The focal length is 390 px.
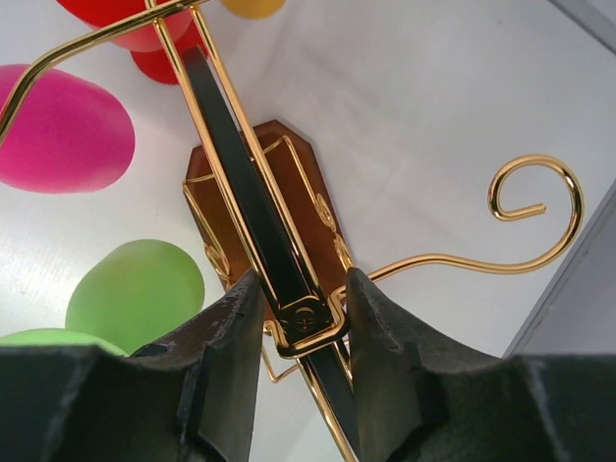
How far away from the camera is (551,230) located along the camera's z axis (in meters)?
0.467

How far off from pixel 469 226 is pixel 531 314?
15.5 cm

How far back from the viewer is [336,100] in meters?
0.405

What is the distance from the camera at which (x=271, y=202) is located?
14.0cm

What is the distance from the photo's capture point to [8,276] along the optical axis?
1.272 ft

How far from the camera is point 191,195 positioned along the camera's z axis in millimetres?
394

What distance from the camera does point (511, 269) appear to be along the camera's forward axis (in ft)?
1.538

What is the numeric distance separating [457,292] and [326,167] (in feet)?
0.724

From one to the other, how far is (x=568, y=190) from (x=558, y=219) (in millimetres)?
37

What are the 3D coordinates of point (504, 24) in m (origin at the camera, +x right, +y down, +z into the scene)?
(0.217, -0.228, 0.417)

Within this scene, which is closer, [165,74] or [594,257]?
[165,74]

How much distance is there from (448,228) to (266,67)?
0.886ft

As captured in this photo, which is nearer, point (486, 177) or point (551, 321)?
point (486, 177)

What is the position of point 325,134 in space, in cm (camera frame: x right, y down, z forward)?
(1.9, -10.3, 40.9)

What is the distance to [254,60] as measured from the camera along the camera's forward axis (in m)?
0.387

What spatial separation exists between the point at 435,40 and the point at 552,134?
18.0 cm

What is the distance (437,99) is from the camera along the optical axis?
421 millimetres

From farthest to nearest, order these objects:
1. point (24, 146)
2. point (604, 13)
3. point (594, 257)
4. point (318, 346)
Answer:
point (594, 257)
point (604, 13)
point (24, 146)
point (318, 346)

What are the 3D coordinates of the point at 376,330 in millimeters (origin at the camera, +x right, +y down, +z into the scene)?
(16, 23, 89)

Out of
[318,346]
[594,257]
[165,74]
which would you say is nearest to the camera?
[318,346]

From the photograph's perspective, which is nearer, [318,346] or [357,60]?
[318,346]

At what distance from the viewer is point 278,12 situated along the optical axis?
15.07 inches

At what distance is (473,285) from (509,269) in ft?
0.166
